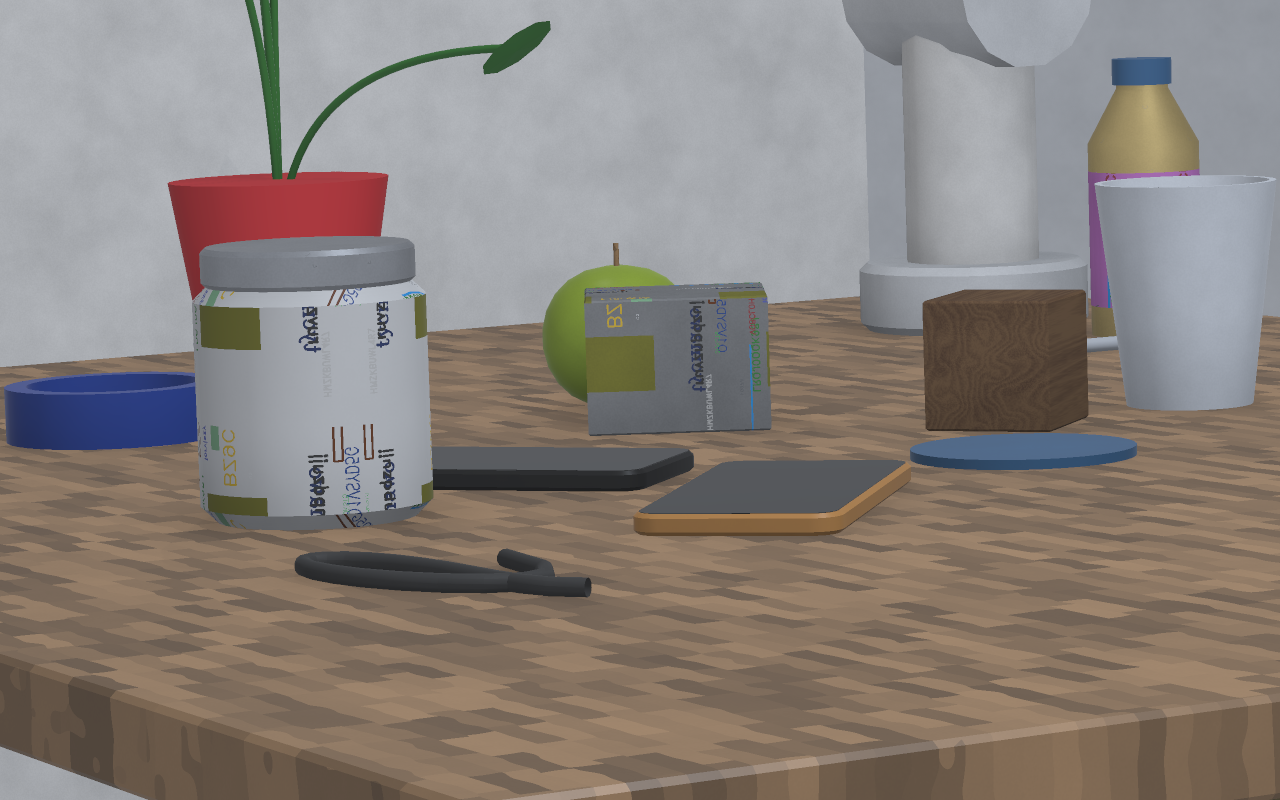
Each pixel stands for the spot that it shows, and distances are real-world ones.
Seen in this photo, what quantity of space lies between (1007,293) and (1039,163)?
357.1cm

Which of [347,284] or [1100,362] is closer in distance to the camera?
[347,284]

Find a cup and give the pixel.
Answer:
(1187, 285)

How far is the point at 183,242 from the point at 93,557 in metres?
0.63

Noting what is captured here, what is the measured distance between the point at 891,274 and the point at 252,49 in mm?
414

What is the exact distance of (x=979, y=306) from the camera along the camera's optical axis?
79.82 inches

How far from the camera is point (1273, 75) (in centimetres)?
567.7

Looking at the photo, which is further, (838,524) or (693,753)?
(838,524)

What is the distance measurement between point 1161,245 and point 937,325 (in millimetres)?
112

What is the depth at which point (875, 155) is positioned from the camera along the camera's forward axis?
555.6cm

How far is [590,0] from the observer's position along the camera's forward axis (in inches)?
109.05

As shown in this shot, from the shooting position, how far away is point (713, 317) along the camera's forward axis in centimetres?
206.0

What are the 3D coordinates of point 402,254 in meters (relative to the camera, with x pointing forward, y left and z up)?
(1.798, 0.088, 0.054)

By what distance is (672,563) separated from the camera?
1.67m

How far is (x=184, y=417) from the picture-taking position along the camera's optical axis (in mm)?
2089

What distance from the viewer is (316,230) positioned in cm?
231.7

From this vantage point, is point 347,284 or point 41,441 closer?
point 347,284

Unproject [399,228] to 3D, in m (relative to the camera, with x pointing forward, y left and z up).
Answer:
(2.720, 0.136, 0.097)
